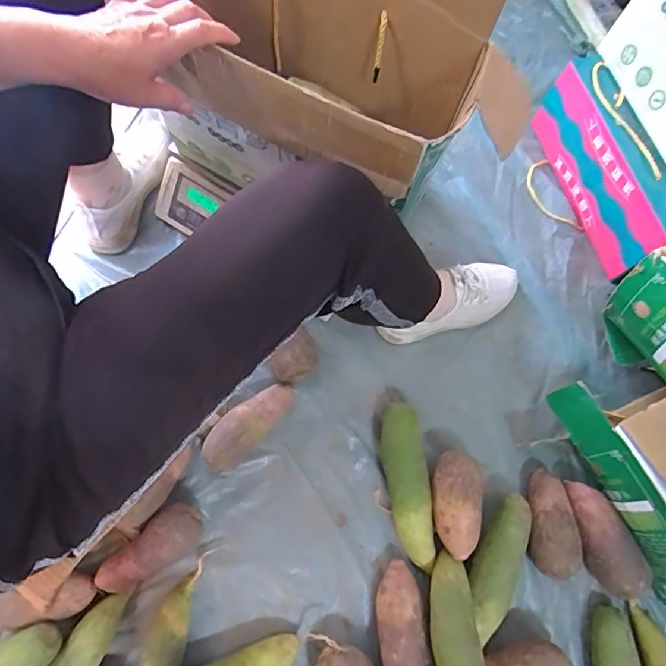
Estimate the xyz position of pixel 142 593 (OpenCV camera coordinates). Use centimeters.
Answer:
(-26.1, 35.7, 62.8)

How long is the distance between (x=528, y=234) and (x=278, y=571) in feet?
2.202

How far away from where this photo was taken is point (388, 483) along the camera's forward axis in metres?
0.645

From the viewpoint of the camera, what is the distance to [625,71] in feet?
2.323

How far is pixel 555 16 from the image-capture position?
0.980 metres

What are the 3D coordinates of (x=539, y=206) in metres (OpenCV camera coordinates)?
(0.370, -0.227, 0.820)

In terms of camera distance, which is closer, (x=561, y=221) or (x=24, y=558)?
(x=24, y=558)

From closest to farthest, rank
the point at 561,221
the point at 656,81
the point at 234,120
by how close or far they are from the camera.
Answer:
the point at 234,120, the point at 656,81, the point at 561,221

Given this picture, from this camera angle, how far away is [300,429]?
0.694m

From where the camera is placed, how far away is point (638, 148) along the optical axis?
2.293ft

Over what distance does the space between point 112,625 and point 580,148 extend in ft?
3.256

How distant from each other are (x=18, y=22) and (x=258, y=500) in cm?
58.6

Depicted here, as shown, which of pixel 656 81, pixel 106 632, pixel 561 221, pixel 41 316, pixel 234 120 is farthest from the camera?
pixel 561 221

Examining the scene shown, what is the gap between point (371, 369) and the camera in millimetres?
710

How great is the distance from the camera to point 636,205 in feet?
2.268

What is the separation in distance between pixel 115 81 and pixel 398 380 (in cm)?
51.8

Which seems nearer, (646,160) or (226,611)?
(226,611)

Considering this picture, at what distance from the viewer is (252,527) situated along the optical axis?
64.8cm

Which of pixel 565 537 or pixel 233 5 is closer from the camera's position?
pixel 233 5

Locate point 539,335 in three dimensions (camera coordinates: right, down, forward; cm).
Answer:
(33.7, 0.3, 74.6)

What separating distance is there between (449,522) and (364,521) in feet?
0.404

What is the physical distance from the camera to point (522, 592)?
64.6 cm

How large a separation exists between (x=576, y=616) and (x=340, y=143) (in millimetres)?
699
